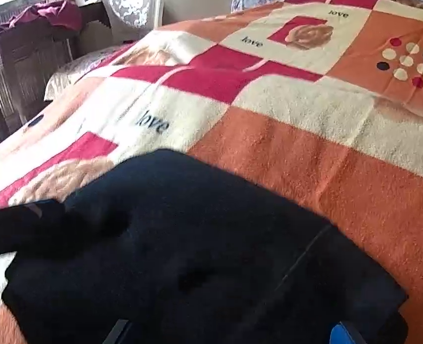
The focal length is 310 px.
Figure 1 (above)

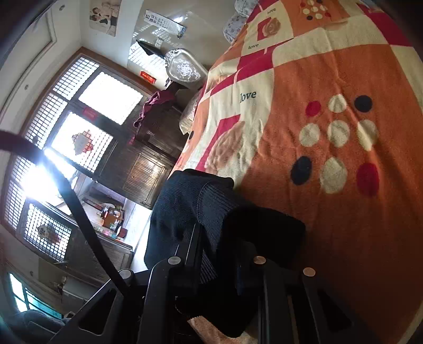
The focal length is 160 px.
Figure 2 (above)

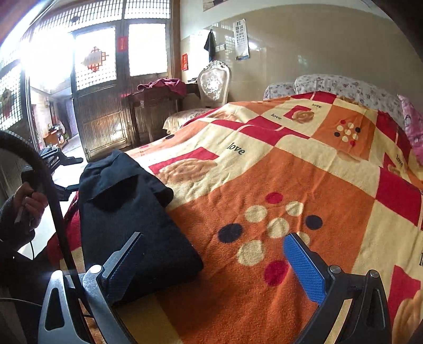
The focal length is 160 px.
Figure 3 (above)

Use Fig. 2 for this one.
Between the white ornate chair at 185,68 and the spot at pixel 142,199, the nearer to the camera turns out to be the white ornate chair at 185,68.
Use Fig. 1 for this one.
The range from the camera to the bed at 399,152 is 23 cm.
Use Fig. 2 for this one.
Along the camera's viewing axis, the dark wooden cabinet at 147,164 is 240 cm out.
